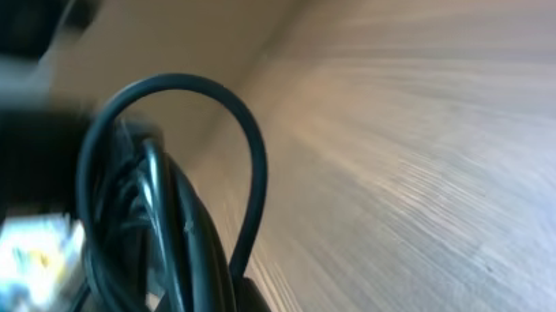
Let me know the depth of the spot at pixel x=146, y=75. It's roughly 90.4 cm from the lens.
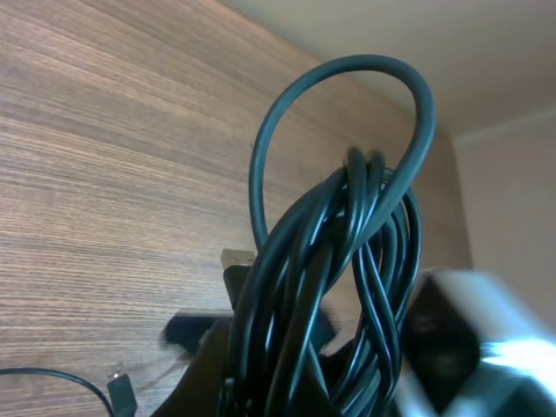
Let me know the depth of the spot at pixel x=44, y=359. It's roughly 26.1 cm from the lens.
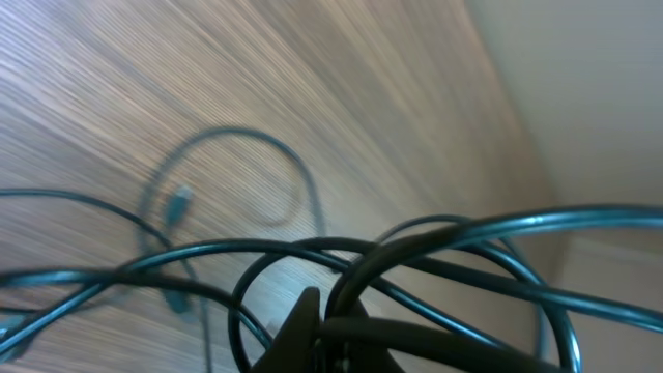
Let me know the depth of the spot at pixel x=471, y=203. It's roughly 48.4 cm from the lens.
